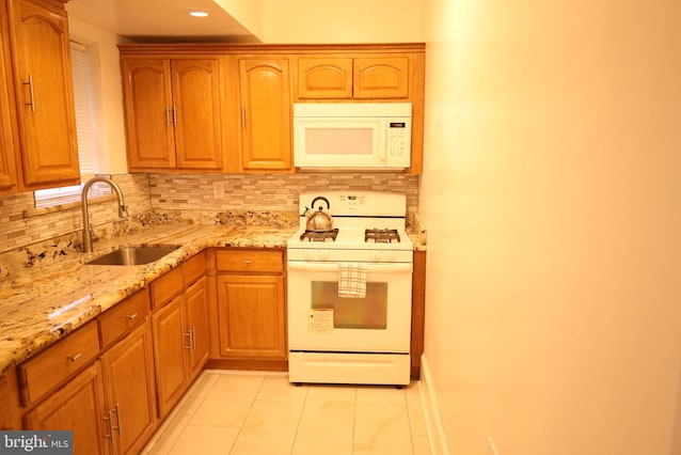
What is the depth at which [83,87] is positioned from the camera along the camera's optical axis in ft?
9.19

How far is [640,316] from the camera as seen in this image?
626 millimetres

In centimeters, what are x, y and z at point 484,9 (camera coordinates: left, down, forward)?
(-46, -71, 144)

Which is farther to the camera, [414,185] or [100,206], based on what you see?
[414,185]

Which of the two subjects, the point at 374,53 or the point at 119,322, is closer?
the point at 119,322

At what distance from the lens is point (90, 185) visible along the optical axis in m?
2.40

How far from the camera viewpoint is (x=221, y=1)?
7.84ft

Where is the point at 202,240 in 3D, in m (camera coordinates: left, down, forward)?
(0.88, 0.08, 2.83)

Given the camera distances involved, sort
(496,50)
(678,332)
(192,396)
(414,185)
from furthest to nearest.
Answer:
1. (414,185)
2. (192,396)
3. (496,50)
4. (678,332)

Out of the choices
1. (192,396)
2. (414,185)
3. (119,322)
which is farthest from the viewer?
(414,185)

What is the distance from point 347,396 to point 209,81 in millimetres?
2249

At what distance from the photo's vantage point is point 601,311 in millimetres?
730

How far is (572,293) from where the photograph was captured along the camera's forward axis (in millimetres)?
827

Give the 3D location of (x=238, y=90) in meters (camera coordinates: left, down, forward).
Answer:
(0.69, -0.93, 3.02)

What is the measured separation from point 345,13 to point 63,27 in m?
1.86

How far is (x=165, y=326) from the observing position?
2.33 meters

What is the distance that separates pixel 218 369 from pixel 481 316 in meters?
2.19

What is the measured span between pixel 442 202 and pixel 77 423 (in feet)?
5.82

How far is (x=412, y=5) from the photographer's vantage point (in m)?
3.11

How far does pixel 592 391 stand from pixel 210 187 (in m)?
3.08

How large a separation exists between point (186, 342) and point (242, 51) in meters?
1.90

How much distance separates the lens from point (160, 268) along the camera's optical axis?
7.12 feet
